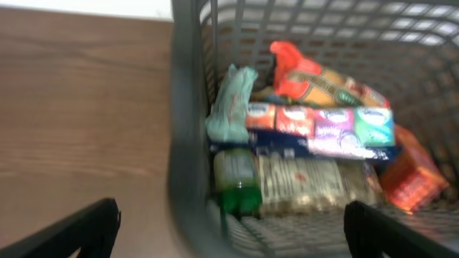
depth reading for the green-lidded jar located at x=234, y=168: 33.6 centimetres
the orange Redoxon box located at x=413, y=182 offset left or right: 24.6 centimetres to the right
TCP to the orange Redoxon box located at x=413, y=182 along tool axis: 17.8 centimetres
